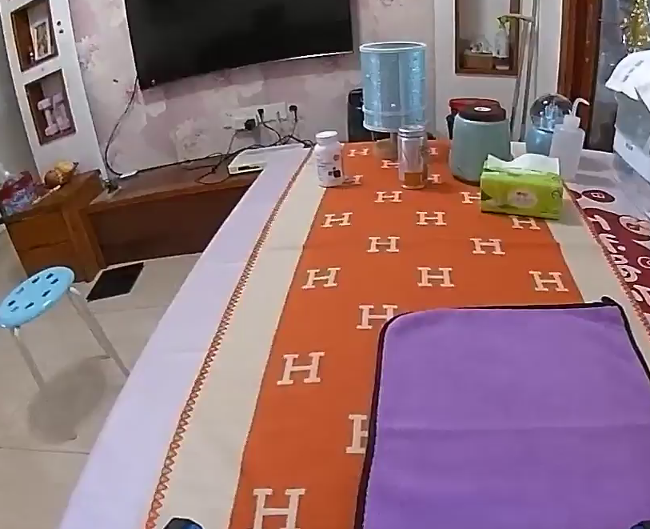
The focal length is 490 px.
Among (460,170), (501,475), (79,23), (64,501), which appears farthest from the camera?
(79,23)

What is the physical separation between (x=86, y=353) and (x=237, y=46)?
1.548m

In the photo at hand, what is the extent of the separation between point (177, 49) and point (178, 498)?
2.369m

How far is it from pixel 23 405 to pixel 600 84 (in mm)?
2496

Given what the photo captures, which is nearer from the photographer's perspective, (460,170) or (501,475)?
(501,475)

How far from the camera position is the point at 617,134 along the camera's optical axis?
2.747ft

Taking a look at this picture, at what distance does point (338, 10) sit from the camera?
6.871ft

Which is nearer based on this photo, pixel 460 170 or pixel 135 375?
pixel 135 375

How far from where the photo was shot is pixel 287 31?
2.173 metres

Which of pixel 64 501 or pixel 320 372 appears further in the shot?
pixel 64 501

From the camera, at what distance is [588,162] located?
99.0 cm

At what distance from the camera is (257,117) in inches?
96.98

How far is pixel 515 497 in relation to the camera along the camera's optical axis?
0.339m

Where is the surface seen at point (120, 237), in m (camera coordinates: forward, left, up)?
(2.470, 1.086, 0.191)

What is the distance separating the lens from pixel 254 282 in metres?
0.687

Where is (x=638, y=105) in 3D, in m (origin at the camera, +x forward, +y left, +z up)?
(0.735, -0.538, 0.326)

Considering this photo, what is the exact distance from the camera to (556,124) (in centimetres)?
87.3

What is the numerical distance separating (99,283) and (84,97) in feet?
3.426

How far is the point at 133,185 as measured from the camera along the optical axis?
2503 millimetres

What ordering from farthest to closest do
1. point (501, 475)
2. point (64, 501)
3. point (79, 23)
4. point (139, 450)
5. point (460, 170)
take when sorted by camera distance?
1. point (79, 23)
2. point (64, 501)
3. point (460, 170)
4. point (139, 450)
5. point (501, 475)

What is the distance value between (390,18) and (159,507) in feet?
7.417

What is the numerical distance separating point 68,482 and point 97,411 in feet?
1.017

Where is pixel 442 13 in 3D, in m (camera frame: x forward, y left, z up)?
(1.990, -0.462, 1.168)
